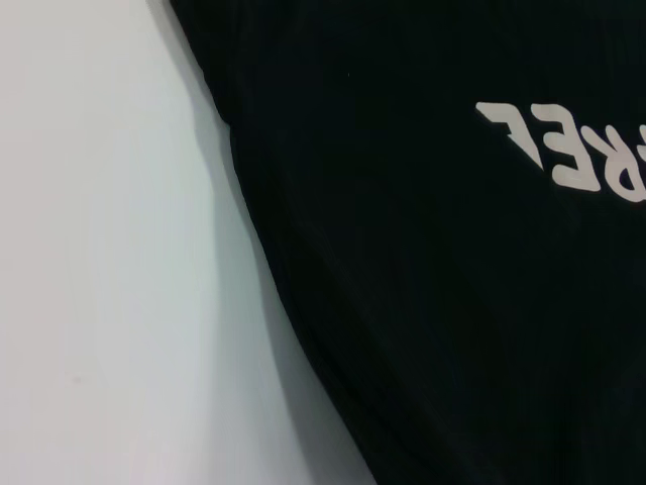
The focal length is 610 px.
Does the point at x=273, y=73 or the point at x=496, y=202 sit farther from the camera?
The point at x=496, y=202.
Looking at this photo, what's the depth of the point at x=304, y=181? A rough figure will do.
23 cm.
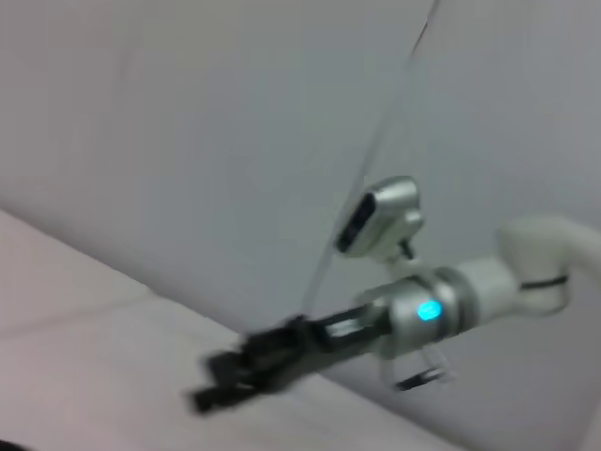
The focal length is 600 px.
Looking at this photo, what's the depth of the point at x=221, y=302? A rough figure will do.
81 cm.
